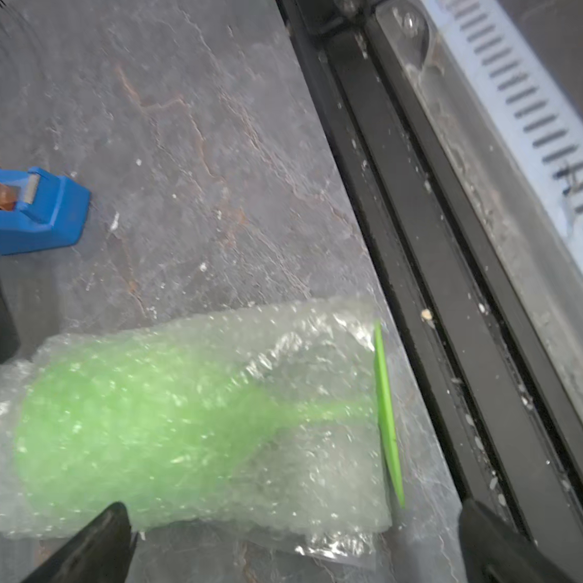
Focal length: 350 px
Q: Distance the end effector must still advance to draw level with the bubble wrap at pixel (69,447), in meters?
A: 0.050 m
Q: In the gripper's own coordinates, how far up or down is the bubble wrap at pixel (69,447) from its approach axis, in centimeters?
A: 3.3 cm down
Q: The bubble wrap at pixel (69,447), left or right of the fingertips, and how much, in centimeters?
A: 10.1 cm to the left
